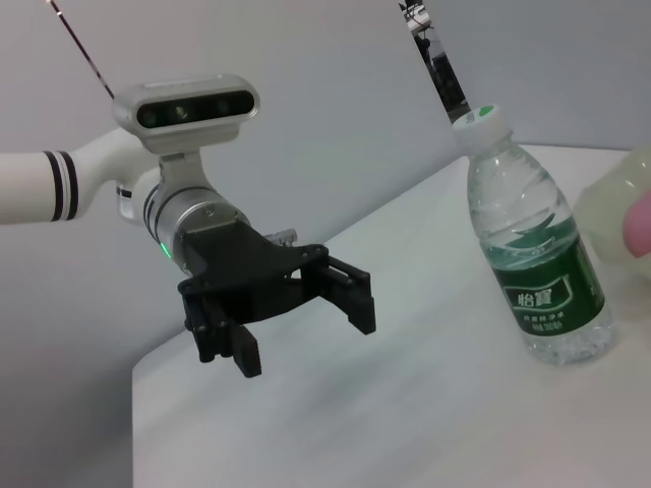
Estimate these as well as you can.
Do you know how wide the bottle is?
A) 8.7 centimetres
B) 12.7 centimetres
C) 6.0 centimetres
C) 6.0 centimetres
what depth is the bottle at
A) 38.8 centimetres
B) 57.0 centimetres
A) 38.8 centimetres
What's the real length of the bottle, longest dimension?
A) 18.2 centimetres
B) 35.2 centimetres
A) 18.2 centimetres
